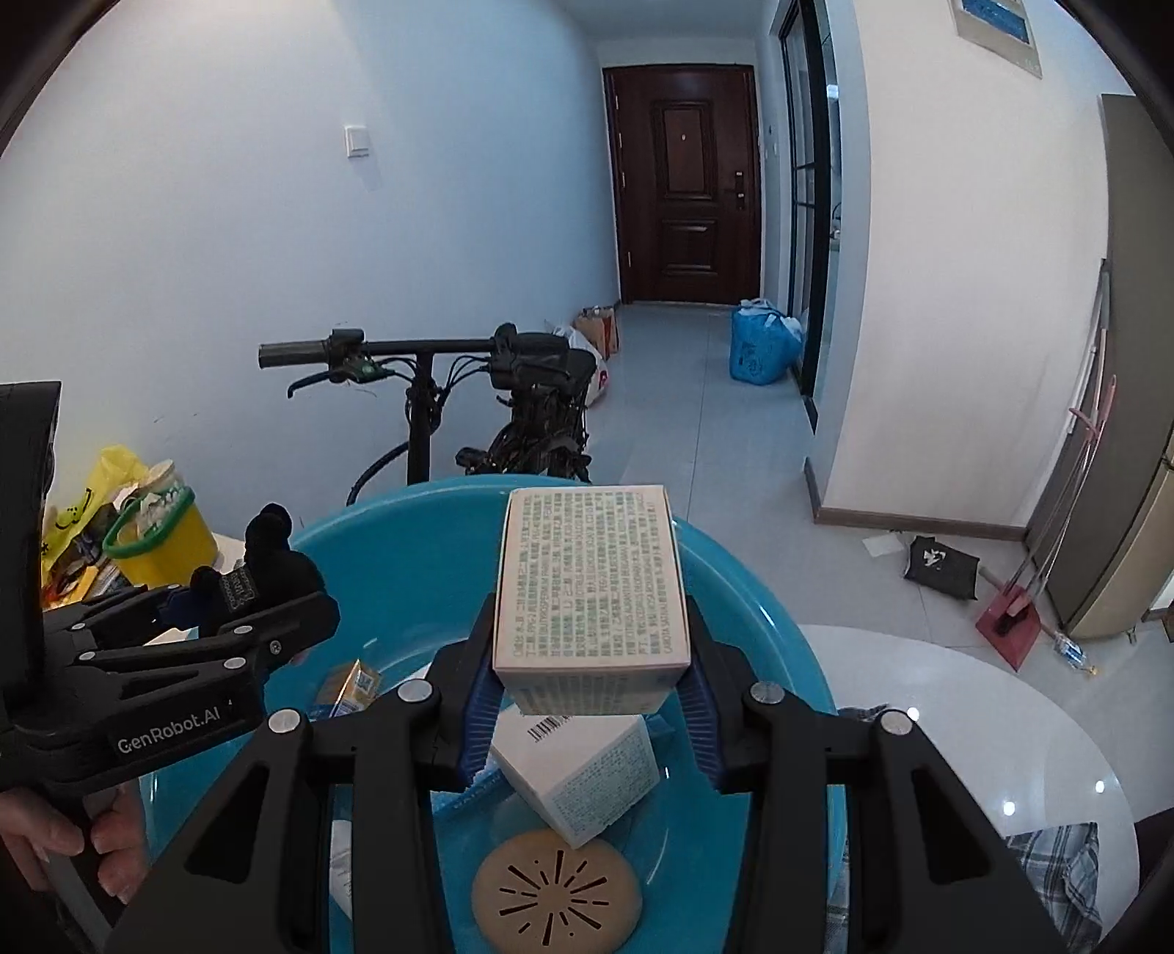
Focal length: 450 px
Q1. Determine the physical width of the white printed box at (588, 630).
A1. around 4.0 cm

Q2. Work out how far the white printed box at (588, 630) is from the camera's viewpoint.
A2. around 9.0 cm

